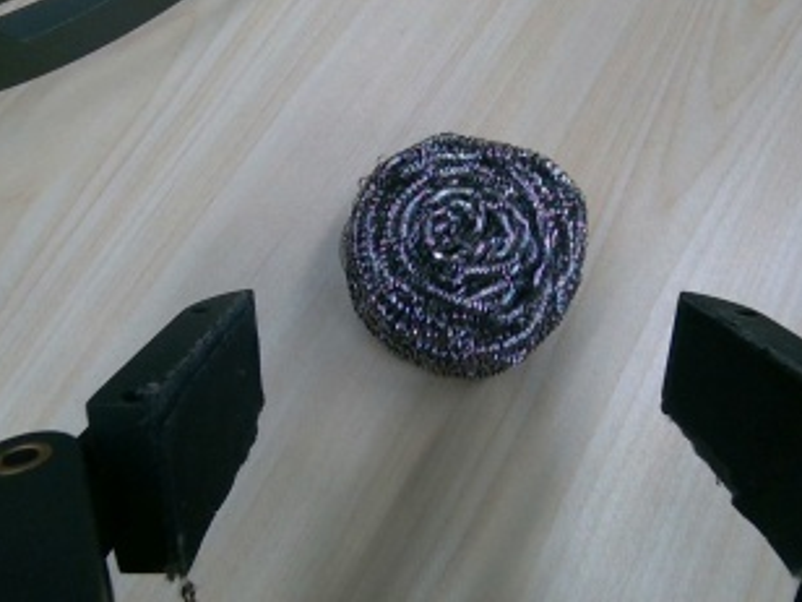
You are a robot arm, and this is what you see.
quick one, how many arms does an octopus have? Eight
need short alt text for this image Metal scourer between open gripper fingers
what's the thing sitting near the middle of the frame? It's a round, coiled metal scouring pad.
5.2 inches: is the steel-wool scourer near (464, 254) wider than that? no
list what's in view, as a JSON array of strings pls ["metal scouring pad", "two black gripper fingers", "light wood-grain surface", "dark curved object at top left"]
